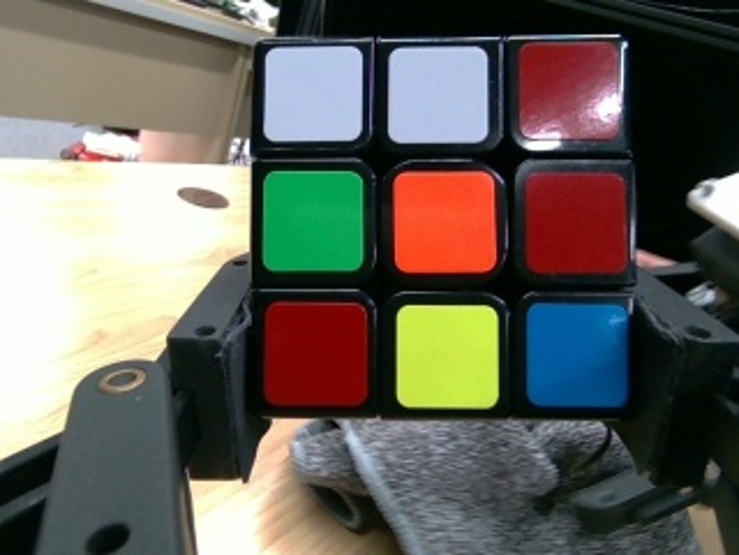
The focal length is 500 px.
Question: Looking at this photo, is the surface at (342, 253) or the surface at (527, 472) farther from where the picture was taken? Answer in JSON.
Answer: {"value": "surface at (527, 472)"}

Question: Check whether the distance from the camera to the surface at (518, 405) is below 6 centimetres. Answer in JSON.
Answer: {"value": false}

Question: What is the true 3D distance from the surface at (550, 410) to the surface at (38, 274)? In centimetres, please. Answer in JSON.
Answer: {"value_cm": 30.8}

